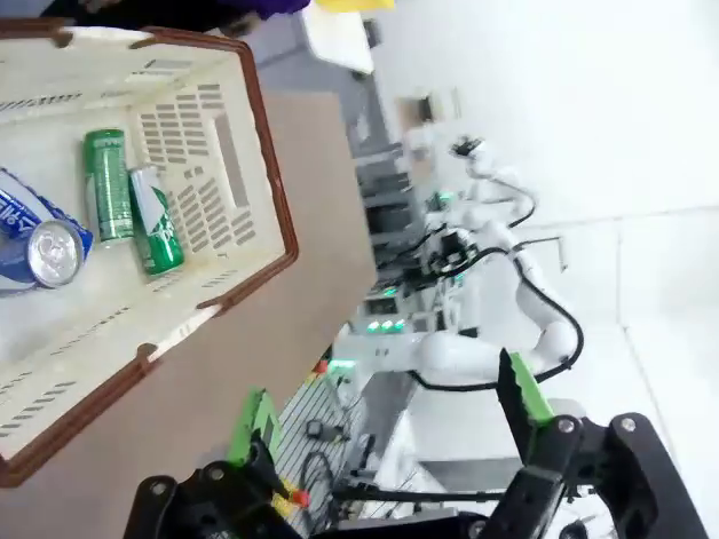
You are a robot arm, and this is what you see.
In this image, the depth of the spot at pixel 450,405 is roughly four hundred twenty-two centimetres.
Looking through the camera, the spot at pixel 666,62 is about three hundred fifteen centimetres away.
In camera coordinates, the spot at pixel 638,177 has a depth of three hundred sixty-nine centimetres.
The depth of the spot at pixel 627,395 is three hundred twenty-two centimetres.
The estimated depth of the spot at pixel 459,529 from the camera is eight centimetres.
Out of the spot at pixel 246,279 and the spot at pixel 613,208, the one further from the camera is the spot at pixel 613,208.
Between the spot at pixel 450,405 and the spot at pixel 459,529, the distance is four hundred forty-eight centimetres.
